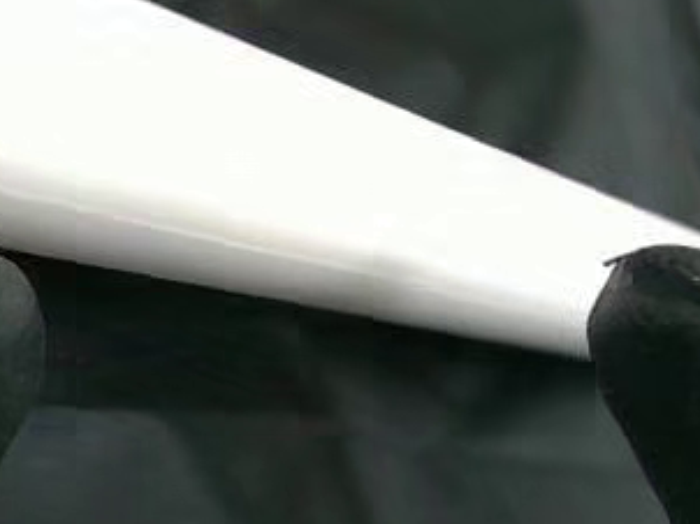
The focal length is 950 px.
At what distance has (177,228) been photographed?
4.62 inches

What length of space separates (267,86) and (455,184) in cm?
3.3

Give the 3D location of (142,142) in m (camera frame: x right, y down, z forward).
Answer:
(-0.025, -0.014, 0.111)

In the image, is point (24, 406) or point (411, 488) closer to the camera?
point (24, 406)

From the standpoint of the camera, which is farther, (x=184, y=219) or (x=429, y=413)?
(x=429, y=413)

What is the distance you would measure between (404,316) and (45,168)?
0.065 metres

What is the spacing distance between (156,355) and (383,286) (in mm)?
35

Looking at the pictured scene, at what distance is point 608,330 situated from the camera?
101 mm

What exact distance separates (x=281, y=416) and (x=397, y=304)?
0.081 ft

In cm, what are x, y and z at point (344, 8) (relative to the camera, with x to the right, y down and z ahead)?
(-0.2, -5.6, 20.7)

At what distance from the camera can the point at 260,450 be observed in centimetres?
13.3

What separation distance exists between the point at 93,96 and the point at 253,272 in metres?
0.035

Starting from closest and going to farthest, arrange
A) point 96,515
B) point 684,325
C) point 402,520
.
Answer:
point 684,325 < point 96,515 < point 402,520

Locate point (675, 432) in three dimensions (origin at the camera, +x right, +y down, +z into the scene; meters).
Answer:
(0.029, 0.015, 0.087)

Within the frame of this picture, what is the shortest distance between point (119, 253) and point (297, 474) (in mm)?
42

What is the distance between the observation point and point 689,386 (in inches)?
3.35

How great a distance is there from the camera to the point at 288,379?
0.466 ft

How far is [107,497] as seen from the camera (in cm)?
11.5

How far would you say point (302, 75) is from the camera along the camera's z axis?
12.7 cm

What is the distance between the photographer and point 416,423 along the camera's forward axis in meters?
0.154

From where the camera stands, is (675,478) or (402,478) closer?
(675,478)

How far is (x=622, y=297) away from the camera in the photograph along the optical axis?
0.325 feet

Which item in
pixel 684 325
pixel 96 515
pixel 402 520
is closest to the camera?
pixel 684 325
